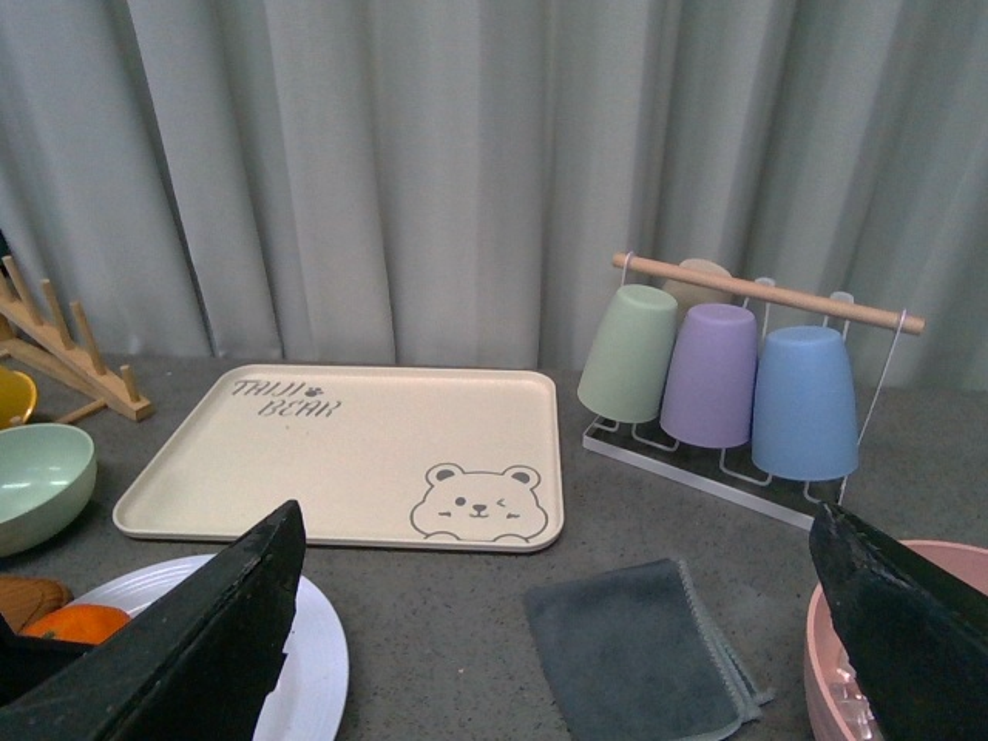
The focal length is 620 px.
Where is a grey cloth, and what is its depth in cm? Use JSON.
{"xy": [639, 664], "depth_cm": 39.0}
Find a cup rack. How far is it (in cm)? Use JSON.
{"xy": [726, 474], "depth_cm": 55.4}
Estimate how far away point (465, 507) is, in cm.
52.8
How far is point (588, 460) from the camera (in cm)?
58.8
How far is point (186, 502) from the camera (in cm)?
53.7
